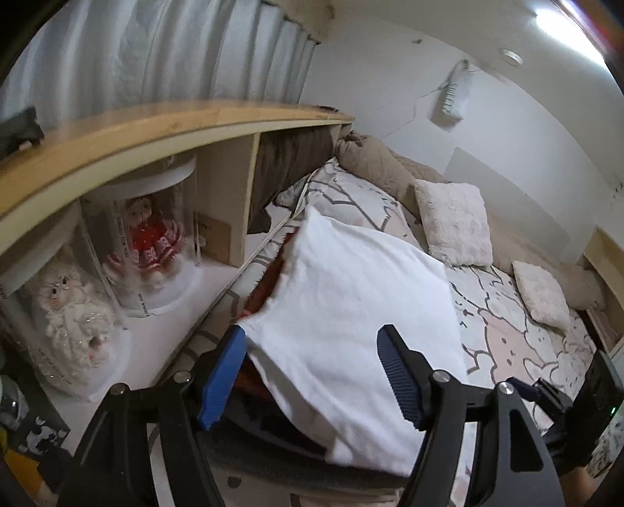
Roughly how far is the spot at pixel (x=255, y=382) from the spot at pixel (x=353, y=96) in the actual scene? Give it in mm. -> It's about 1291 mm.
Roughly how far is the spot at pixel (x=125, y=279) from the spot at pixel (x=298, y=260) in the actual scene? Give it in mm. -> It's about 270 mm.
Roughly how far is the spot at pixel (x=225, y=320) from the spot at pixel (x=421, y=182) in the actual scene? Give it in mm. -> It's about 830 mm.
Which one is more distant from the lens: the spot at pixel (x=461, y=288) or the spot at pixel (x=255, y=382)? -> Looks like the spot at pixel (x=461, y=288).
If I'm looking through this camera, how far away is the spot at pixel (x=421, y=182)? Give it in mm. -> Depth: 809 mm.
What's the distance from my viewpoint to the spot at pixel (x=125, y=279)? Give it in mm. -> About 273 mm.
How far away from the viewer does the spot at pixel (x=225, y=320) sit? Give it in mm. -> That's 368 mm.
